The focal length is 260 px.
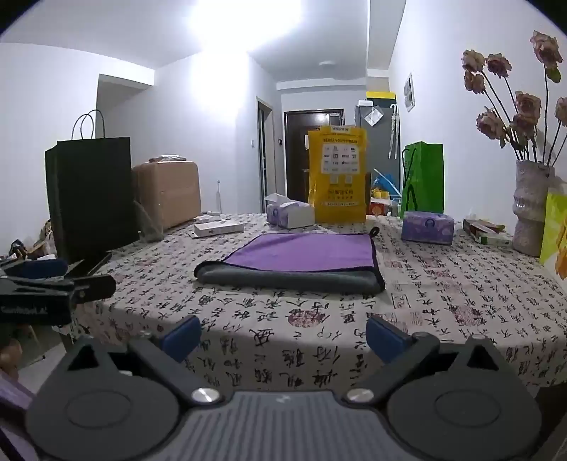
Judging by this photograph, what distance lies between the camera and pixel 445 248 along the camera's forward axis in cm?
53.6

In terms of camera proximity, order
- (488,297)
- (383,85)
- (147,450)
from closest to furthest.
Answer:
(147,450) < (488,297) < (383,85)

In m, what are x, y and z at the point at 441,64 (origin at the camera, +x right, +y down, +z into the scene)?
(0.970, -1.191, 1.092)

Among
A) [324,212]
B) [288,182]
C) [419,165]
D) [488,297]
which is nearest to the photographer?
[488,297]

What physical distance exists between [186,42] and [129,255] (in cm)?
332.1

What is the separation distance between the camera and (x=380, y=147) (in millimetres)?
2980

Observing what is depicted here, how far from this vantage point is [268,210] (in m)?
0.836

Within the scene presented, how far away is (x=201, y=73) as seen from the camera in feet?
9.030

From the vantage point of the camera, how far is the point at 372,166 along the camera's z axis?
3.093 metres

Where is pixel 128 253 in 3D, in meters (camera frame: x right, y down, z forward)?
(-0.403, -0.007, 0.593)

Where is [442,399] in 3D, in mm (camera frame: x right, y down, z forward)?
(38, 35, 49)

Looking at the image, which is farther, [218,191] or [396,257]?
[218,191]

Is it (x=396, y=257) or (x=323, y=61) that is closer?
(x=396, y=257)

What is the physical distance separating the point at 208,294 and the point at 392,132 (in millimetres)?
3318

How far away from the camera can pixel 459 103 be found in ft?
3.287

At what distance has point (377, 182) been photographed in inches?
115.06

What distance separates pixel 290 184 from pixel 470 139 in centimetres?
428.1

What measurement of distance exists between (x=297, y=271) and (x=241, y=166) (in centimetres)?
311.7

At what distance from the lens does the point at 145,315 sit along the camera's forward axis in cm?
31.4

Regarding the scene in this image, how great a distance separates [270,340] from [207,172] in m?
3.213

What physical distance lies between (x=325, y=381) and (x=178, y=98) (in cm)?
379.6

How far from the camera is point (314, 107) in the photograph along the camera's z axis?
14.741ft

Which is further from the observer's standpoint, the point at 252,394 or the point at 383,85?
the point at 383,85
